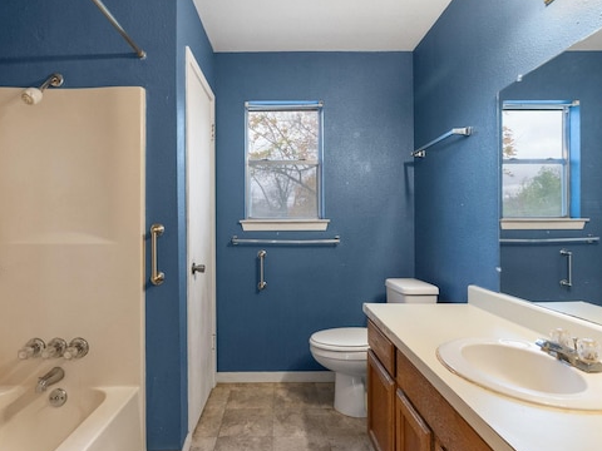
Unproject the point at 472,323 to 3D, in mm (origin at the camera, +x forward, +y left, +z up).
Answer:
(1449, -704, -411)

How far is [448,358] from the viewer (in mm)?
1041

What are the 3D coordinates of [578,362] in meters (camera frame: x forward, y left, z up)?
(1.00, -0.77, -0.39)

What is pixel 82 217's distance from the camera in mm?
1542

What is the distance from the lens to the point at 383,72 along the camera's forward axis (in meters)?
2.57

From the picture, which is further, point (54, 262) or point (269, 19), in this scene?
point (269, 19)

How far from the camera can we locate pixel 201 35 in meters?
2.10

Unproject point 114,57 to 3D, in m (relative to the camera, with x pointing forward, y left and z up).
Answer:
(1.57, 0.89, 0.80)

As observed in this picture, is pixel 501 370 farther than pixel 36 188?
No

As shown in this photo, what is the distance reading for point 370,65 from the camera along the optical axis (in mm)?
2560

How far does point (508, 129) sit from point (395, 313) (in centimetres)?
94

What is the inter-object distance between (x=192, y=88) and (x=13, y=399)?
1.75m

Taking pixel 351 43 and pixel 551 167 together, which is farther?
pixel 351 43

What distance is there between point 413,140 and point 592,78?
141 centimetres

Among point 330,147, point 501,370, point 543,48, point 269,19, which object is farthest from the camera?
point 330,147

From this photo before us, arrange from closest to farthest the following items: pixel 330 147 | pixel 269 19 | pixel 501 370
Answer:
pixel 501 370
pixel 269 19
pixel 330 147

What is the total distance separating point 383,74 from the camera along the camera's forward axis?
2567 mm

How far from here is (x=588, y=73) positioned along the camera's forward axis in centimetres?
117

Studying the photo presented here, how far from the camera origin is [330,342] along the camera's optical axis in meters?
2.02

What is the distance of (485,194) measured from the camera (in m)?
1.69

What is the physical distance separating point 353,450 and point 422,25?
101 inches

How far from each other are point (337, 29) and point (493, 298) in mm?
1860

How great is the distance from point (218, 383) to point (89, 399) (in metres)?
1.08
